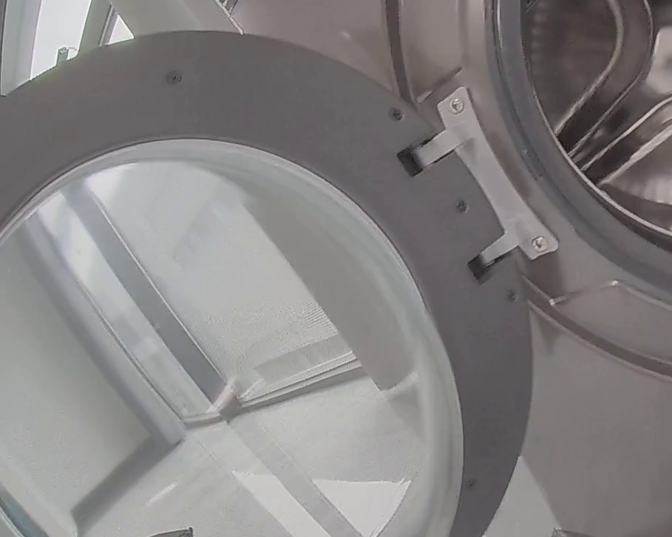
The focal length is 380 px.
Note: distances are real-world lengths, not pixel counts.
Distance of point (236,154) relative to point (446,227)?
Around 0.122 metres.

What is the depth value of point (616,390)?
It's roughly 0.245 metres from the lens.

What's the depth to point (572,216)?
Close to 0.231 metres.

Range to point (446,227)?
Somewhere near 0.217 metres.

